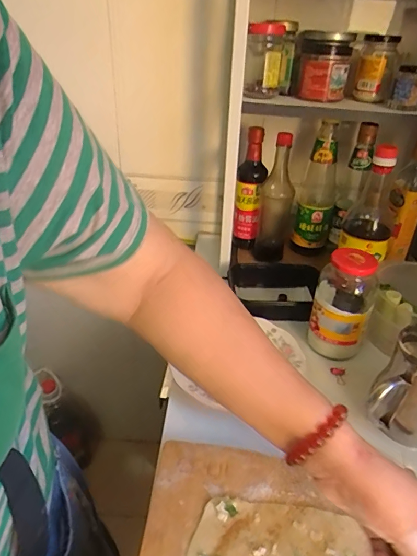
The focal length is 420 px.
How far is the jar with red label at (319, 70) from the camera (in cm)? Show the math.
Edges: (327, 31), (318, 101)
Physical size ≈ 12.2 cm
Size in pixels = sqrt((327 - 318)^2 + (101 - 31)^2) = 71 px
Depth = focal length * physical size / size in pixels = 420 * 12.2 / 71 = 72.2 cm
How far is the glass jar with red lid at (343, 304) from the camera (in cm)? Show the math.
Edges: (356, 248), (326, 358)
Physical size ≈ 17.4 cm
Size in pixels = sqrt((356 - 326)^2 + (358 - 248)^2) = 114 px
Depth = focal length * physical size / size in pixels = 420 * 17.4 / 114 = 64.1 cm
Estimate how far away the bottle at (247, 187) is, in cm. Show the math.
Edges: (258, 126), (241, 248)
Physical size ≈ 24.5 cm
Size in pixels = sqrt((258 - 241)^2 + (248 - 126)^2) = 123 px
Depth = focal length * physical size / size in pixels = 420 * 24.5 / 123 = 83.7 cm
